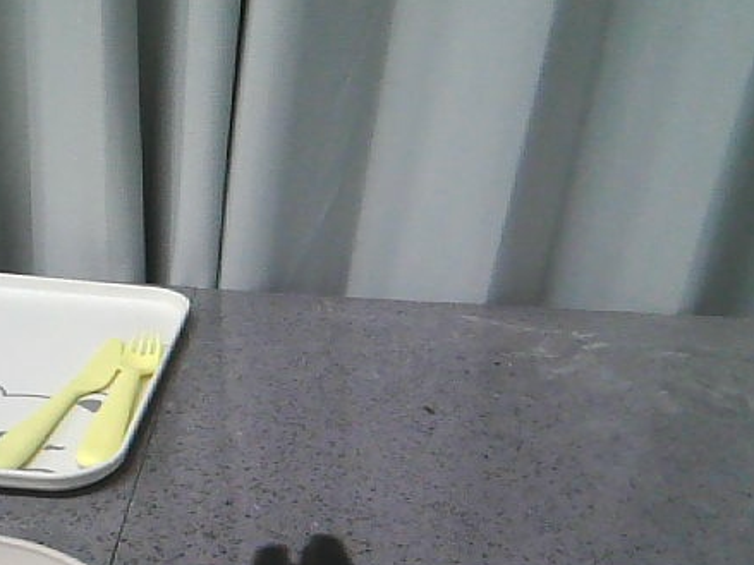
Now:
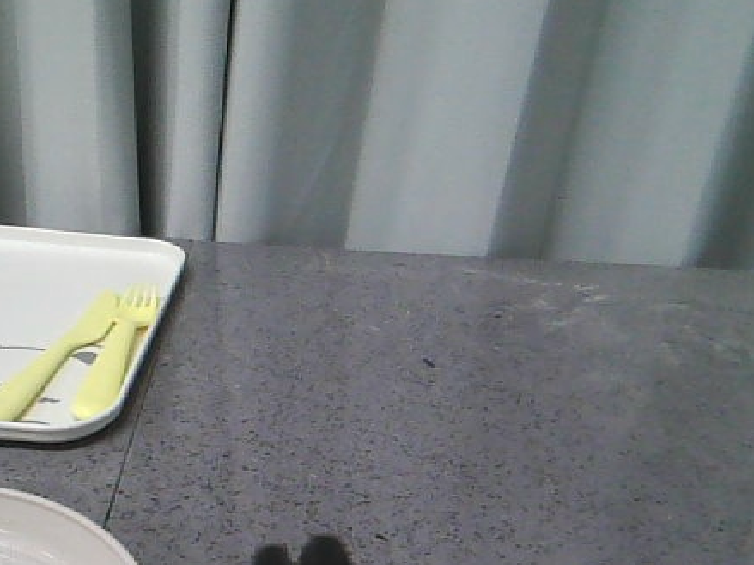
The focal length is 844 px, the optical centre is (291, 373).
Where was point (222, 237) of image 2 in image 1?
[226, 285]
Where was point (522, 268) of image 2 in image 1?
[522, 316]
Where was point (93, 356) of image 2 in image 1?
[98, 403]
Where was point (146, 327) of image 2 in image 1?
[151, 374]
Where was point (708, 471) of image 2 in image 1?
[708, 519]
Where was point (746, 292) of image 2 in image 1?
[743, 340]
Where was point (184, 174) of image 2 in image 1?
[189, 223]
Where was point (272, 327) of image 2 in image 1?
[274, 374]
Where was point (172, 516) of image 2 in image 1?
[175, 564]
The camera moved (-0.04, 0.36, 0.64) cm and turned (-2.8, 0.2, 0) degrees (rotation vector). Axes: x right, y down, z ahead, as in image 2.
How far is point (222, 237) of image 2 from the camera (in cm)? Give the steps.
Match in image 1: (226, 285)
Lens distortion: small
With the camera's turn undone = (226, 285) rotated by (2.8, -0.2, 0) degrees = (223, 243)
Shift in y = 243 - 237 = 6 px, too small to triangulate
Depth by eye ≈ 70.1 cm
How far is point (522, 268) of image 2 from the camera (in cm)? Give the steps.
Match in image 1: (522, 316)
Lens distortion: small
With the camera's turn undone = (522, 316) rotated by (2.8, -0.2, 0) degrees = (520, 274)
Shift in y = 274 - 268 = 6 px, too small to triangulate
Depth by eye ≈ 68.3 cm
